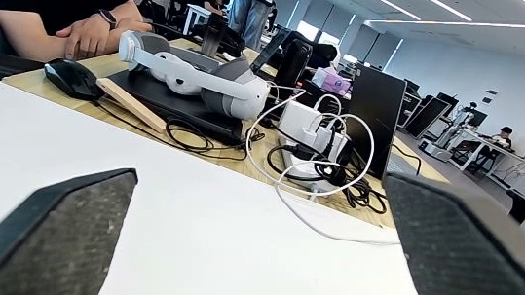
How long is it, the mouse? (Unit: mm)

I'd guess 102 millimeters.

If I'm looking through this camera, how far away is the headset? (Unit: mm)

The depth is 543 millimeters.

Estimate the real-world distance between the mouse located at (72, 77) and the headset located at (230, 90). (Unit: mm)

Looks like 256 millimeters.

